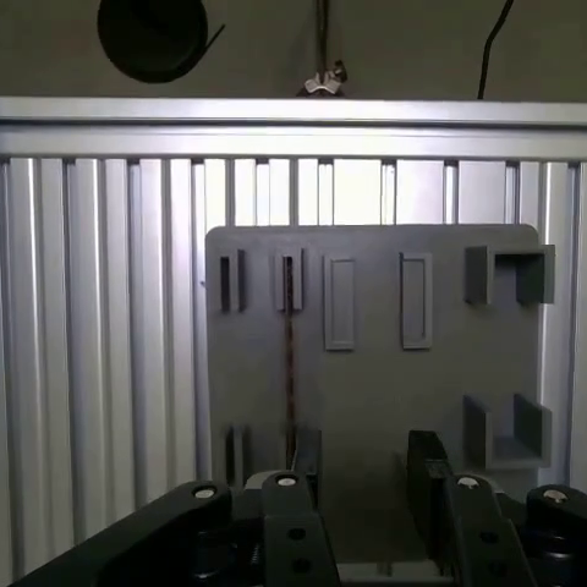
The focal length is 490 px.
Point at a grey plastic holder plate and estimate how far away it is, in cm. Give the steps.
Position in the image: (416, 317)
Opposite edges: (379, 226), (382, 559)
Size in the image = √((382 - 379)² + (559 - 226)²) = 333 px
Actual size ≈ 21.4 cm
Distance = focal length × actual size / size in the image = 490 × 21.4 / 333 = 31.5 cm
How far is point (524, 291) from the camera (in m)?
0.29
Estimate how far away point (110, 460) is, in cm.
30.8
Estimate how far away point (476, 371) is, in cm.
30.4
